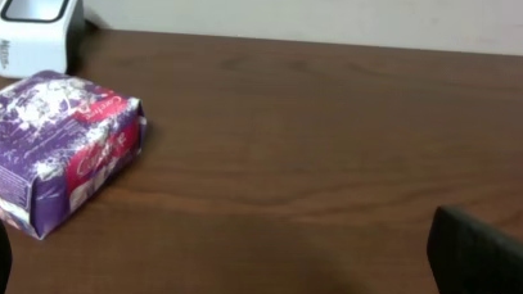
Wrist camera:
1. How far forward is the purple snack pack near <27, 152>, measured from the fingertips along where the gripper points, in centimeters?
~16.9 cm.
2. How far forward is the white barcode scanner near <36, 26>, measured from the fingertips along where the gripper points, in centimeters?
~37.3 cm.
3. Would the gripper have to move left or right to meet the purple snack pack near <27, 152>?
Left.
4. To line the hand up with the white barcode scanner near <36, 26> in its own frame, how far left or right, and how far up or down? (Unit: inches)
Left 7.6 in, then down 1.7 in.
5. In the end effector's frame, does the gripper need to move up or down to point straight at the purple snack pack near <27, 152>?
Down.
